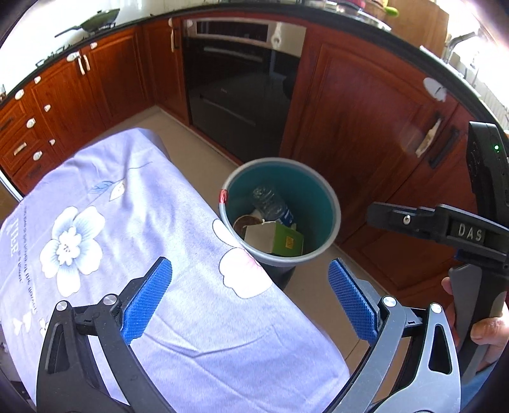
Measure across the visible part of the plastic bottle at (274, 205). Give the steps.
Actual size ≈ 6.1 cm
Opposite edges: (262, 215), (283, 199)
Size in pixels = √((283 - 262)² + (215 - 199)²) = 26 px
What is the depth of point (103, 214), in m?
0.247
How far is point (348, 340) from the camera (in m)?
0.556
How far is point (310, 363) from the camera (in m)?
0.161
